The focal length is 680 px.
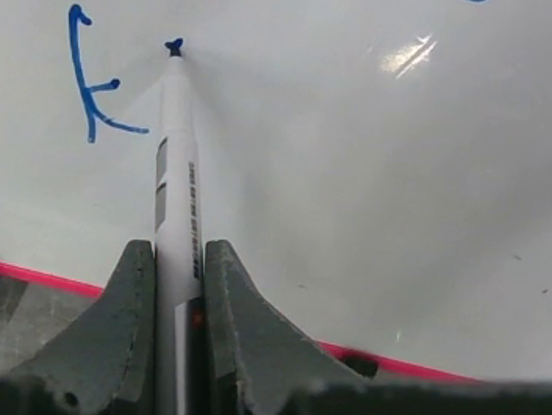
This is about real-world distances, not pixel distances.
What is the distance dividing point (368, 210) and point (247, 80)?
59 millimetres

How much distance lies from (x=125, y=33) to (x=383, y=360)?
159 millimetres

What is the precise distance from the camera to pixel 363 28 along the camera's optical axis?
0.172 metres

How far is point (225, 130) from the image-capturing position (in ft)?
0.656

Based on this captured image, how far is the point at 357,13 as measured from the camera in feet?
0.555

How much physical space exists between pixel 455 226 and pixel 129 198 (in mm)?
105

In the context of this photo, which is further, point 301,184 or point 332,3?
point 301,184

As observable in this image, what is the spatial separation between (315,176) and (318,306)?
61 mm

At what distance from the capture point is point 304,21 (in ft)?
0.564

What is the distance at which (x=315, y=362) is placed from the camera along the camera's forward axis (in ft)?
0.261

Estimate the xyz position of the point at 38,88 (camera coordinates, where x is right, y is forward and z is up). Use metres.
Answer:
(-0.071, 0.194, 0.036)

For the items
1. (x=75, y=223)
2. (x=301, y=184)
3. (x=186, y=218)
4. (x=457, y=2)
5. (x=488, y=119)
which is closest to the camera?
(x=186, y=218)

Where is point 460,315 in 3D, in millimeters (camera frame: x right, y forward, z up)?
(63, 244, -37)

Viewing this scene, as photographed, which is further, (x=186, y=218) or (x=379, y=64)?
(x=379, y=64)

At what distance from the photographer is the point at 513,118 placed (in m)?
0.187

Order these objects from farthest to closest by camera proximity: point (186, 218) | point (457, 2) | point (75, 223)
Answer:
point (75, 223) → point (457, 2) → point (186, 218)

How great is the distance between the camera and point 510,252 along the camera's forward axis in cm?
22.2

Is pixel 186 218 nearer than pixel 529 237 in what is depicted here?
Yes

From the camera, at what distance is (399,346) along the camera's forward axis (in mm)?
260

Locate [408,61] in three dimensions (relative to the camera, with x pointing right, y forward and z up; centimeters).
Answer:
(3.4, 17.8, 3.8)

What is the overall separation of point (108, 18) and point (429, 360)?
171 mm

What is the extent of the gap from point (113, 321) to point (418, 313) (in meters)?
0.173

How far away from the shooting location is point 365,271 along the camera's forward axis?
236mm
